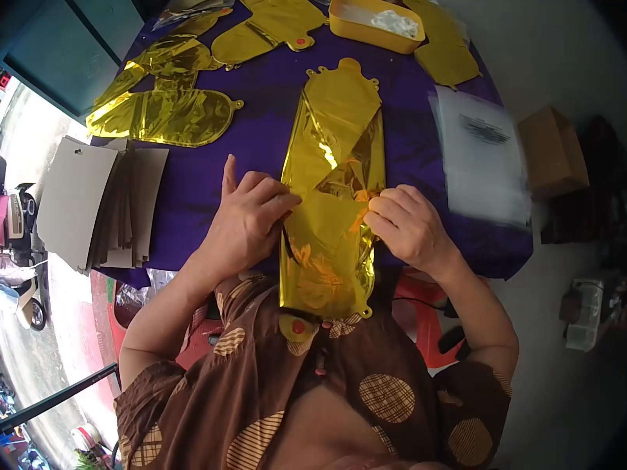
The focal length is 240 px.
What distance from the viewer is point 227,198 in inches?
10.54

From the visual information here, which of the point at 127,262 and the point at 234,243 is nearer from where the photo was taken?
the point at 234,243

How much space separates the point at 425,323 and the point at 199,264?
72.7 centimetres

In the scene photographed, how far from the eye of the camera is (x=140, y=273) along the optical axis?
514mm

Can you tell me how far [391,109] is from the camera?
339 millimetres

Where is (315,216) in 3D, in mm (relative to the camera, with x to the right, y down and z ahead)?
(2, -24, 308)

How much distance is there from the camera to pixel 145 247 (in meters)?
0.290

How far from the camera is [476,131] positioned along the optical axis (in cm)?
34.2

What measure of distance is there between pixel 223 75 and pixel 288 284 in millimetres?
365

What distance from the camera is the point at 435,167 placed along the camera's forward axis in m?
0.336

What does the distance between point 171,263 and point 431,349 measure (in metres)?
0.774

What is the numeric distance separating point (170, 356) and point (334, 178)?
358mm

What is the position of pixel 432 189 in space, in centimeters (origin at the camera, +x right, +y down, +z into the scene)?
(18.3, -6.9, 33.3)

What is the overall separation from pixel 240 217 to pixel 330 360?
17.3 centimetres

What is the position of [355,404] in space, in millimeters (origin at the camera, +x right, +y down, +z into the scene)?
(38, 146, 168)

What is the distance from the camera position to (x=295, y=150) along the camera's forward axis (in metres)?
0.323

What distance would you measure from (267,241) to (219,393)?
170mm

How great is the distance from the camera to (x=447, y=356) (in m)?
0.610

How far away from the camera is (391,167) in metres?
0.332
